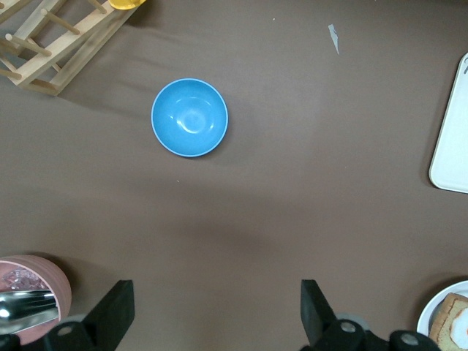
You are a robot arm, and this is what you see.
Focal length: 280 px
gripper-frame in-plane TCP move to the blue bowl at (189, 112) (inches; positive means left and down): (3.1, -6.0)
